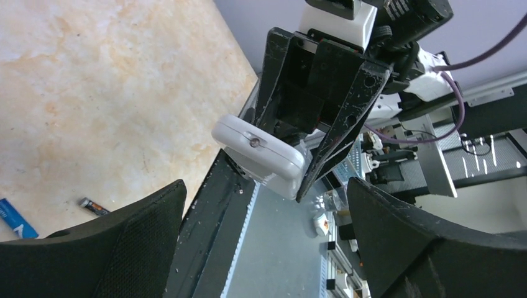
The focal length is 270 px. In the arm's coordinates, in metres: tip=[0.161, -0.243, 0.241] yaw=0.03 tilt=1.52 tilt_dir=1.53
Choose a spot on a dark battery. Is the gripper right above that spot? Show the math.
Dark battery: pixel (86, 203)
Where the gripper would land: (267, 183)
Offset right in the picture: about -0.002 m
Offset up in the picture: about 0.042 m (as if seen from straight overhead; perspective puts the point's pixel below the landing spot)
Picture right, in the arm's axes = (cos(yaw), sin(yaw)) = (cos(0.03), sin(0.03)) = (1.000, 0.030)
Picture up, in the arm's axes = (-sin(yaw), cos(yaw)) = (-0.030, 1.000)
Move = offset right * picture right + offset up * picture up = -0.002 * (1.000, 0.030) + 0.042 * (-0.030, 1.000) = (-0.003, 0.042) m
Goal = tip + move = (0.161, -0.243) + (-0.003, 0.042) = (0.158, -0.201) m
Distance to move = sqrt((-0.003)^2 + 0.042^2) = 0.042 m
Lined up (within 0.02 m)? 0.042 >= 0.02, so no
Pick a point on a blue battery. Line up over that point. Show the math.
Blue battery: pixel (24, 231)
Where the gripper would land: (267, 183)
Offset right in the picture: about -0.039 m
Offset up in the picture: about 0.003 m
Picture right, in the arm's axes = (cos(yaw), sin(yaw)) = (cos(0.03), sin(0.03)) = (1.000, 0.030)
Picture up, in the arm's axes = (-sin(yaw), cos(yaw)) = (-0.030, 1.000)
Move = offset right * picture right + offset up * picture up = -0.039 * (1.000, 0.030) + 0.003 * (-0.030, 1.000) = (-0.039, 0.002) m
Goal = tip + move = (0.161, -0.243) + (-0.039, 0.002) = (0.122, -0.241) m
Distance to move = sqrt((-0.039)^2 + 0.002^2) = 0.039 m
Lined up to begin with (within 0.02 m)? 0.039 >= 0.02, so no
